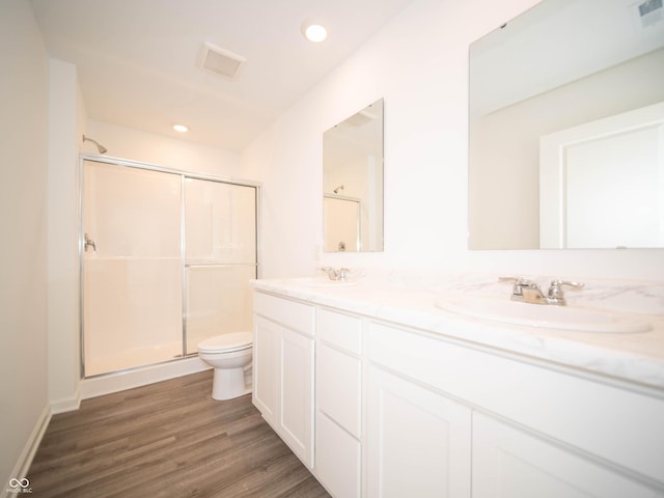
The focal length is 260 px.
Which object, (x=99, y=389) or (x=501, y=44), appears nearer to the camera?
(x=501, y=44)

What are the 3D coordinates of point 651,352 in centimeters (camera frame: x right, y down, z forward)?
(54, 17, 44)

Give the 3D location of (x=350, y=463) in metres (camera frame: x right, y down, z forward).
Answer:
(0.07, 0.80, 0.98)

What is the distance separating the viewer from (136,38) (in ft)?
5.39

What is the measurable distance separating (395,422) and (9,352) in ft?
5.59

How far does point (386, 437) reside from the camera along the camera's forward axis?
85cm

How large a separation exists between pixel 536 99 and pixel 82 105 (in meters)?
3.20

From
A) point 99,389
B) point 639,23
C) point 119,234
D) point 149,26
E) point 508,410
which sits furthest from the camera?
point 119,234

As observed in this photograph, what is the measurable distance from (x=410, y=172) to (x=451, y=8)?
752 millimetres

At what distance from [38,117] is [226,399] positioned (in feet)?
7.25

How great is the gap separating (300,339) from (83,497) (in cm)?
115

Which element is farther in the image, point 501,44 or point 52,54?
point 52,54

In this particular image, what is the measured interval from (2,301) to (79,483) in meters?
0.90

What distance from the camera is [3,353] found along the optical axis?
1.13 metres

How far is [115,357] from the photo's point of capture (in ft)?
8.47

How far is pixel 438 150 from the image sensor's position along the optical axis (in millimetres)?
1269

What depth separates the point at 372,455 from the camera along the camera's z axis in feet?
2.91

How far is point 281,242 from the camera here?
2.55 m

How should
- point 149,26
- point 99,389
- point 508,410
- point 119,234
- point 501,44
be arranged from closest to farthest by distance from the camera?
point 508,410 < point 501,44 < point 149,26 < point 99,389 < point 119,234

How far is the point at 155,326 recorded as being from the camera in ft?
9.34

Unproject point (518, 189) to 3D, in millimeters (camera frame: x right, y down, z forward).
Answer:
(758, -243, 1068)

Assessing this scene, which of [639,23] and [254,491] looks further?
[254,491]

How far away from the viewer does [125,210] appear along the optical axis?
278cm
